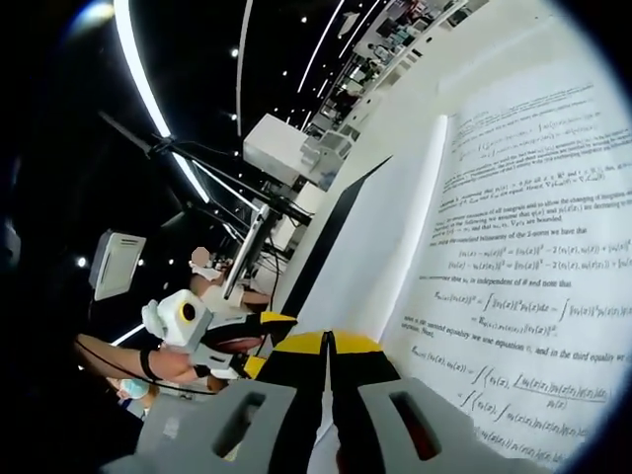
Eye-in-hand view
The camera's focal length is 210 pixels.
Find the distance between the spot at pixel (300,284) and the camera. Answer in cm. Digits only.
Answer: 34.0
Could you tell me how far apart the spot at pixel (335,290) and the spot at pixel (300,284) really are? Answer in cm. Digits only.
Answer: 15.1
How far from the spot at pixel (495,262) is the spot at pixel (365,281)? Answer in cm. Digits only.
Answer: 10.3
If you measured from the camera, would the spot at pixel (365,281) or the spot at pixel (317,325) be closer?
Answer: spot at pixel (365,281)
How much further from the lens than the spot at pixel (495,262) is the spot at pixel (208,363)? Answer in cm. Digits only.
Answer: 12.8
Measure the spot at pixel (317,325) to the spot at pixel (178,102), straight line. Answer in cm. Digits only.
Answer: 336.6
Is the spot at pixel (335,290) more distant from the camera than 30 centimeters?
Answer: No
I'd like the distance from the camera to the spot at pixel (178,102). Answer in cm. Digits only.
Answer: 189.2
